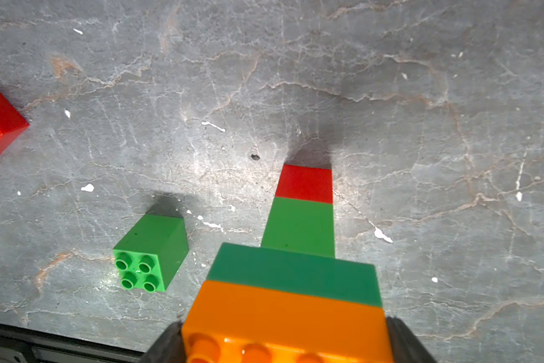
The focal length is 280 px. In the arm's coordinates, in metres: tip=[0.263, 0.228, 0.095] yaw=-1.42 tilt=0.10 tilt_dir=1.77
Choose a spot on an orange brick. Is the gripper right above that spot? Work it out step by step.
Orange brick: pixel (286, 316)
Going straight down, the gripper lands at: (288, 335)
Error right in the picture ≈ 0.000 m
Error up in the picture ≈ 0.010 m
Picture right, in the arm's axes = (cos(yaw), sin(yaw)) = (cos(-1.42), sin(-1.42)) = (0.150, -0.989)
Picture up, in the arm's axes = (-sin(yaw), cos(yaw)) = (0.989, 0.150)
Move = error right × picture right + error up × picture up = 0.000 × (0.150, -0.989) + 0.010 × (0.989, 0.150) = (0.010, 0.002) m
Target = tip + move = (0.263, 0.228) + (0.010, 0.002) = (0.273, 0.230) m
Distance to move = √(0.010² + 0.002²) = 0.010 m
Lined up (within 0.02 m)? 0.010 < 0.02, so yes
